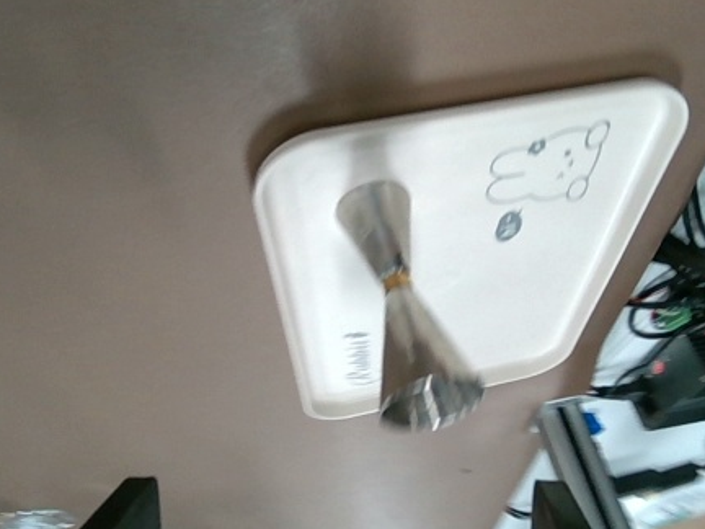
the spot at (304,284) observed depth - 14.8in
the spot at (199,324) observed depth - 15.5in
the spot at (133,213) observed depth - 12.1in
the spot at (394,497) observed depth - 31.2in
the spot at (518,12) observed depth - 10.2in
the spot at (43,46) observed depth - 9.1in
